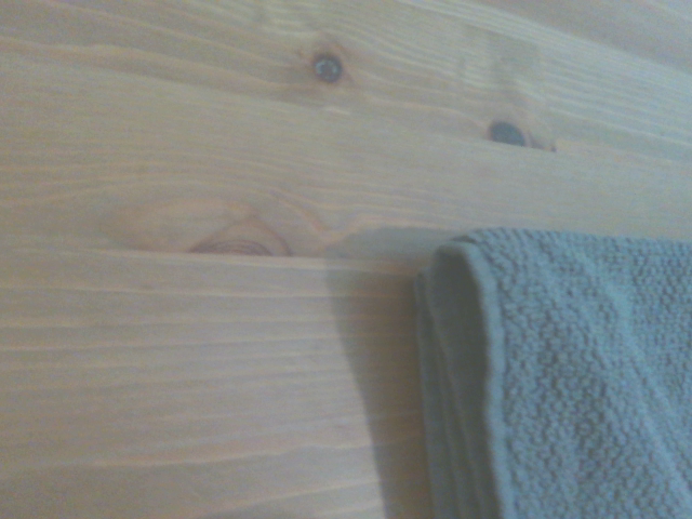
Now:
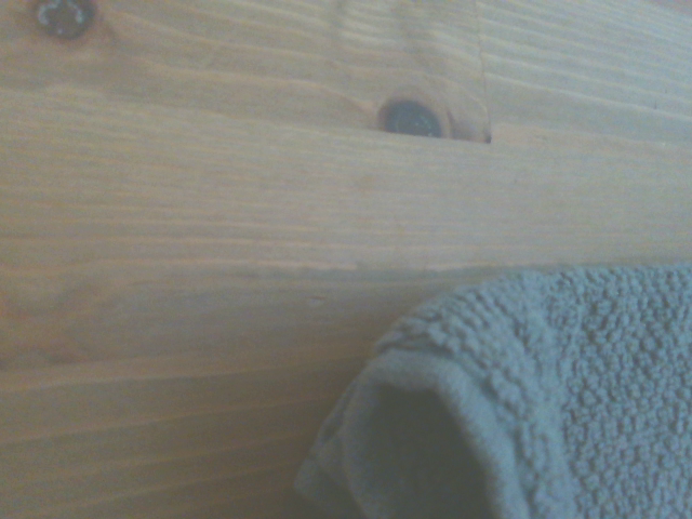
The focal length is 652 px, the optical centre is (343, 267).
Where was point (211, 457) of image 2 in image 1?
[414, 324]
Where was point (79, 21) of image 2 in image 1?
[335, 72]
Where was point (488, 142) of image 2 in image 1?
[554, 151]
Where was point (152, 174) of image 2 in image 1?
[374, 159]
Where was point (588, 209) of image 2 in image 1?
[621, 200]
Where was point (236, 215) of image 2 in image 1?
[416, 185]
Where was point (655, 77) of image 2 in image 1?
[660, 114]
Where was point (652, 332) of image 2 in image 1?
[672, 278]
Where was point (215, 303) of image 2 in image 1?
[409, 235]
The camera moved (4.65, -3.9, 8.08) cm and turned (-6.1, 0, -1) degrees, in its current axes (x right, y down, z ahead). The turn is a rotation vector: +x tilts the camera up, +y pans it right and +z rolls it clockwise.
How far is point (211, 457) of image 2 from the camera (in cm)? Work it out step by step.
Same point in image 1: (414, 324)
Lens distortion: small
Without the rotation = (414, 324) rotated by (6.1, 0, 1) degrees = (413, 256)
Disparity in x = 413 − 211 = 202 px
Pixels from centre = 413 − 343 = 70 px
Depth = (focal length × move right − pixels from centre × move ahead) ÷ disparity = (652 × 4.65 − 70 × 8.08) ÷ 202 = (3031.8 − 565.6) ÷ 202 = 2466.2 ÷ 202 = 12.2 cm
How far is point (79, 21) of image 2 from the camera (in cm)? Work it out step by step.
Same point in image 1: (335, 72)
Lens distortion: small
Without the rotation = (335, 72) rotated by (6.1, 0, 1) degrees = (339, -7)
Disparity in x = 339 − 79 = 260 px
Pixels from centre = 339 − 343 = -4 px
Depth = (focal length × move right − pixels from centre × move ahead) ÷ disparity = (652 × 4.65 − (-4) × 8.08) ÷ 260 = (3031.8 − (-32.32)) ÷ 260 = 3064.12 ÷ 260 = 11.8 cm
